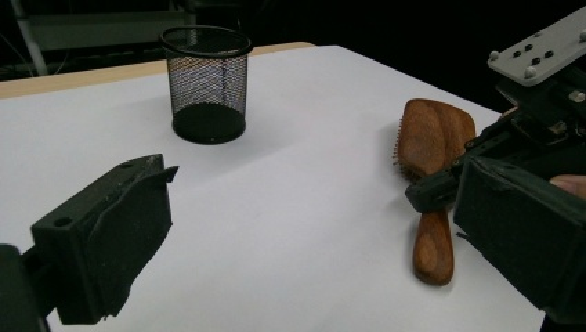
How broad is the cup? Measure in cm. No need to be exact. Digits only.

8

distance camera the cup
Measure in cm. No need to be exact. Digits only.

32

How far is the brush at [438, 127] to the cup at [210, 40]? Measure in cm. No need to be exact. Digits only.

26

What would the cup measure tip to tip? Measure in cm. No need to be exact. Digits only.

13

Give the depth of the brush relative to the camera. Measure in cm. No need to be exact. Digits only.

33

